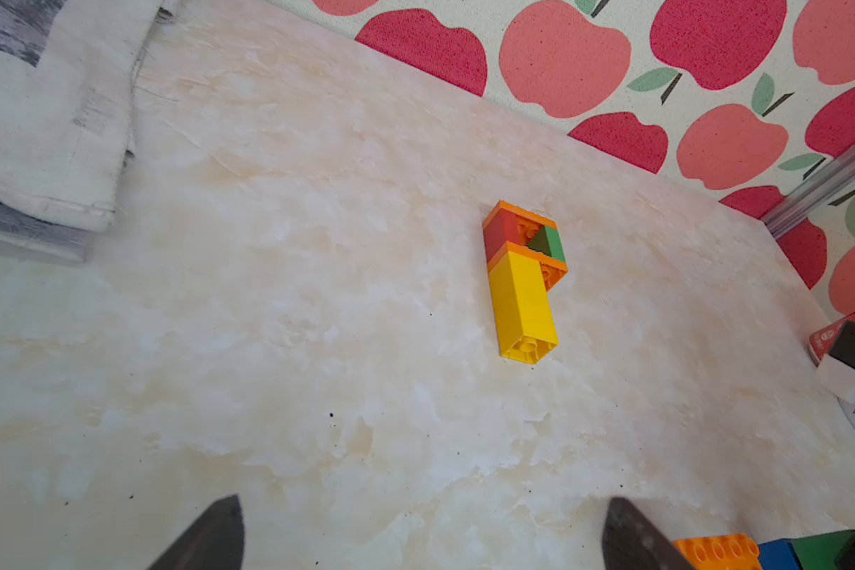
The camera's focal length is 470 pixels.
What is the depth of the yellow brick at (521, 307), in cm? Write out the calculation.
Physical span ~ 4.2 cm
Opposite edges: (495, 312), (548, 303)
Span in the image = sqrt((548 - 495)**2 + (312 - 303)**2) = 54 px
Depth = focal length * physical span / span in the image = 470 * 4.2 / 54 = 36.6 cm
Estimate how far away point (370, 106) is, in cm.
48.8
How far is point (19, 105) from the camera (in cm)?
25.4
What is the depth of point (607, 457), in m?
0.353
